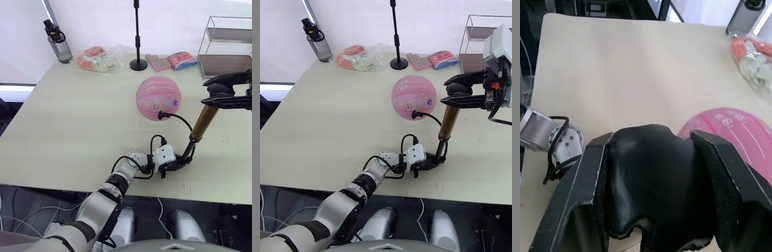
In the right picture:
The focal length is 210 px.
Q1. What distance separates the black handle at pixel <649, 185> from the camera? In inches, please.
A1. 2.8 inches

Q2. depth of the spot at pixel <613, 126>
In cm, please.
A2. 47.5 centimetres

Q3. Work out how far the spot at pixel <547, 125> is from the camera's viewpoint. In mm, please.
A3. 341 millimetres

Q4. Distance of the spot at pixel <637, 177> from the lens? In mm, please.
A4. 71 millimetres

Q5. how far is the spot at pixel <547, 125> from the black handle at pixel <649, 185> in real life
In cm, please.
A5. 31.9 centimetres

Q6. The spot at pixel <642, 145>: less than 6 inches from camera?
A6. Yes

